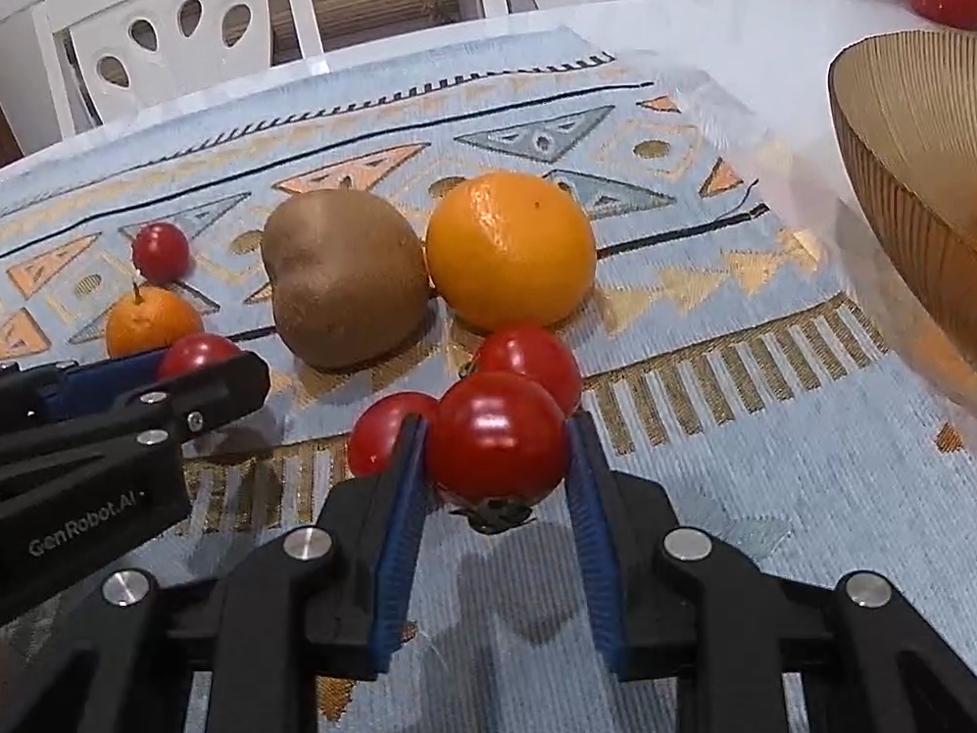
How much jaw opening does the kiwi at pixel (343,256) require, in inches? 2.0 in
depth from camera for the kiwi at pixel (343,256)
Measure in inches. 7.3 in
